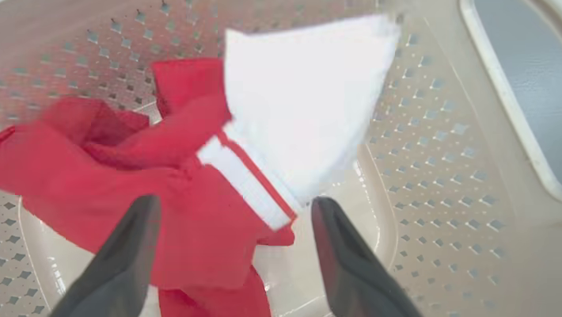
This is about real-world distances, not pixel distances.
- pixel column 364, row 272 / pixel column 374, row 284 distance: 0.3 cm.
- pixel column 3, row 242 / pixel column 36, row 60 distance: 13.3 cm.
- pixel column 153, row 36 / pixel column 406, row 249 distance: 17.9 cm.
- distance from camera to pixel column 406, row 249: 23.0 cm.
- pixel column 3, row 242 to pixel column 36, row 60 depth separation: 6.6 cm.
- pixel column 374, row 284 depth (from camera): 7.3 cm.
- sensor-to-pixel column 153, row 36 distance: 17.6 cm.
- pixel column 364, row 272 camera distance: 7.6 cm.
